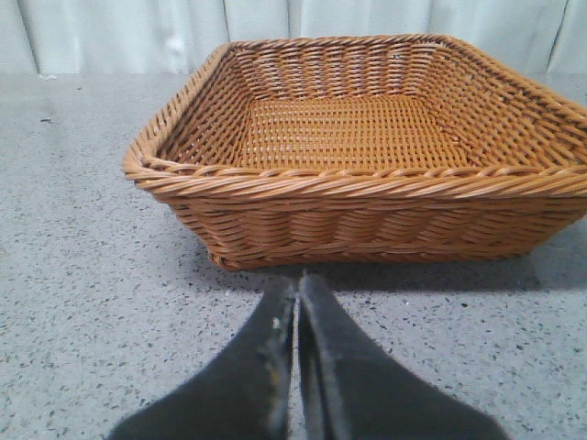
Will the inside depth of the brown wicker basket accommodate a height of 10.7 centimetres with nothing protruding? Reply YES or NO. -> NO
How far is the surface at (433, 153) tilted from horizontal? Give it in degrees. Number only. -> 2
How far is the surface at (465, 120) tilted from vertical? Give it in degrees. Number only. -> 26
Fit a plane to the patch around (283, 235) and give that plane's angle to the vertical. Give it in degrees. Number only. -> 24
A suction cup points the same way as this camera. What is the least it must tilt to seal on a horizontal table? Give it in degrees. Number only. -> 59
